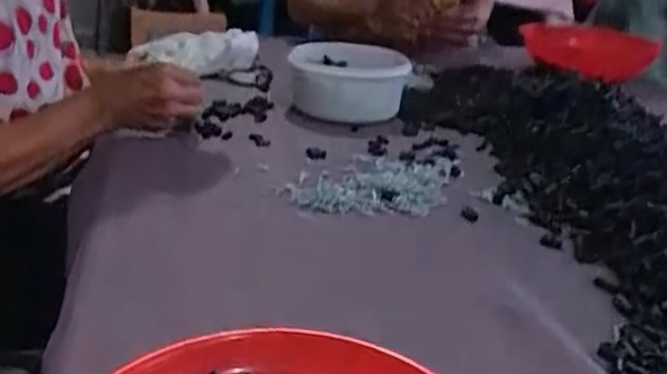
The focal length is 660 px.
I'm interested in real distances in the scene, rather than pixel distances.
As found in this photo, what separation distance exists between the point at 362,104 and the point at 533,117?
0.23 meters

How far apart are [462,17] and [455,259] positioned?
26.17 inches

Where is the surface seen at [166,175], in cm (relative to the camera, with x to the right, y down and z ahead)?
(-18.9, -1.3, 74.3)

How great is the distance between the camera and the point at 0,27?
0.61 meters

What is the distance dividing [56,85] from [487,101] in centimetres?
58.9

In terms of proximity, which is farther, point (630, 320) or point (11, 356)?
point (11, 356)

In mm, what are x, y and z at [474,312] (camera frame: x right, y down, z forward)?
(154, 137, 718)

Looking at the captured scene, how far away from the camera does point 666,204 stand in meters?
0.58

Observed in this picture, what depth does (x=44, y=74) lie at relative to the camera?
27.41 inches

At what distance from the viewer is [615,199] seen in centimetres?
61.0

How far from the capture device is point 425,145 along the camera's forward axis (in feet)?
2.64

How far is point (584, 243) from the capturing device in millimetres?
579

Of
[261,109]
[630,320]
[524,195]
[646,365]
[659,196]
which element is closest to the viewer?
[646,365]

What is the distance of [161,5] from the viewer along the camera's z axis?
2167 mm

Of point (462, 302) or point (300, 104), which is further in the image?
point (300, 104)

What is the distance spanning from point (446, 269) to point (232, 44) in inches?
20.90

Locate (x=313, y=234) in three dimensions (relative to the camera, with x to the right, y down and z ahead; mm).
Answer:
(-19, 45, 625)

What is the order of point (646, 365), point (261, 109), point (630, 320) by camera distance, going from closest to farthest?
point (646, 365)
point (630, 320)
point (261, 109)

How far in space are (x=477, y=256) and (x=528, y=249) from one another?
51 mm

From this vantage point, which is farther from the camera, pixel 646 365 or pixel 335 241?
pixel 335 241

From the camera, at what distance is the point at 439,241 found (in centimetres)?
63.2

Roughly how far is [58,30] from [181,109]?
0.16 metres

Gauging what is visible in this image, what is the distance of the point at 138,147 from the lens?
74.6 cm
